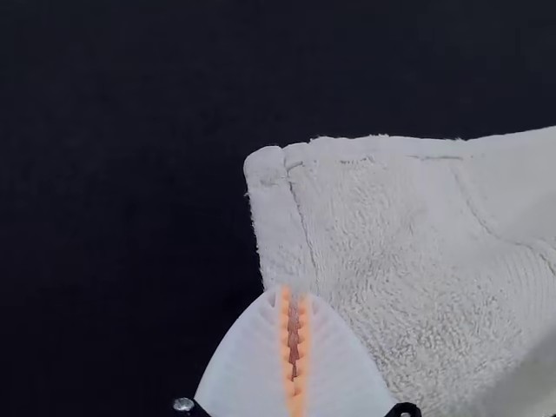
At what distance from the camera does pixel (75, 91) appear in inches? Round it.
8
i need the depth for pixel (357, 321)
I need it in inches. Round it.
6
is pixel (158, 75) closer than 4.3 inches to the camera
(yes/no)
No.
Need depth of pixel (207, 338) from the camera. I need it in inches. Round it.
7
